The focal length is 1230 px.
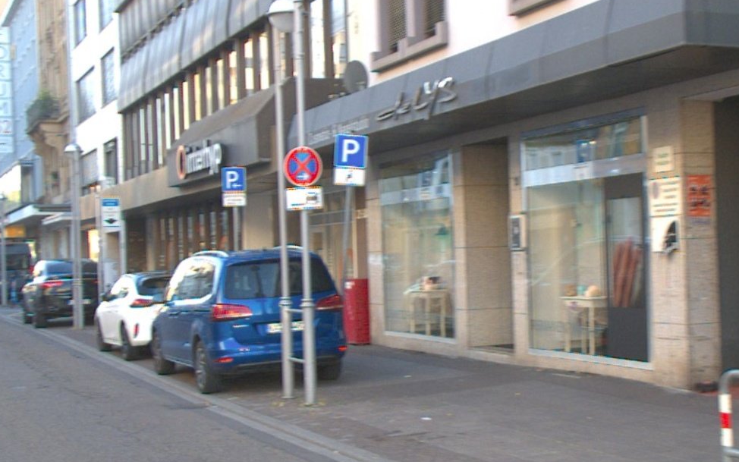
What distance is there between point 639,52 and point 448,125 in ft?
20.2

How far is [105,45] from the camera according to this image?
47547mm

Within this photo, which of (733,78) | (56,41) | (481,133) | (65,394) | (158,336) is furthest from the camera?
(56,41)

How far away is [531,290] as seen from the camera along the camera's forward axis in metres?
16.1

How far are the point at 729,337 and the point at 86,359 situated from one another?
1183 centimetres

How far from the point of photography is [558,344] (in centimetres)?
1548

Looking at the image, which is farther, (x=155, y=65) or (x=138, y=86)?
(x=138, y=86)

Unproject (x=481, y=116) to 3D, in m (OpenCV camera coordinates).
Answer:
(1.61, -1.56, 17.51)

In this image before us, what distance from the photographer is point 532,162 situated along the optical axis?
52.9ft

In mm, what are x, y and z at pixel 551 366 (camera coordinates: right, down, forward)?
(2274, 1610, 15193)

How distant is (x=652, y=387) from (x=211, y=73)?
2123 cm

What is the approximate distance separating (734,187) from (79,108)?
1765 inches

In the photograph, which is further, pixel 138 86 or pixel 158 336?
pixel 138 86

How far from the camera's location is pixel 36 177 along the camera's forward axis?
68.9 m

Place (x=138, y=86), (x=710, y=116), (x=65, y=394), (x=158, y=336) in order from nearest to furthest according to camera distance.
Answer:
1. (x=710, y=116)
2. (x=65, y=394)
3. (x=158, y=336)
4. (x=138, y=86)

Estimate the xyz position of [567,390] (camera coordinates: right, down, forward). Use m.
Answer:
(2.13, 1.63, 13.03)

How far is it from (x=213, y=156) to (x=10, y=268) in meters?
31.4

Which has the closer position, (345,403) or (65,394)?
(345,403)

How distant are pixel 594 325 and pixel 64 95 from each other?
149 ft

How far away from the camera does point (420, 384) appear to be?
47.4 feet

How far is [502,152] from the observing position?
59.3 ft

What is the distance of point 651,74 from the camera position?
13093mm

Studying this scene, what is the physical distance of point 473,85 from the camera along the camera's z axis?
46.7ft
